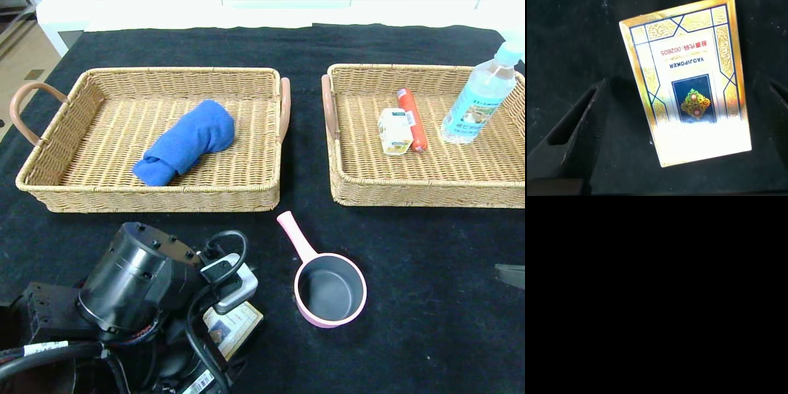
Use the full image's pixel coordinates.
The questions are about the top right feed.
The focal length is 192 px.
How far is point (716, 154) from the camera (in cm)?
12.8
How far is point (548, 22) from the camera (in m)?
0.113
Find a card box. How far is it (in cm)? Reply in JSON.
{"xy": [686, 80], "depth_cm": 11.2}
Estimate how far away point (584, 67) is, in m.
0.121
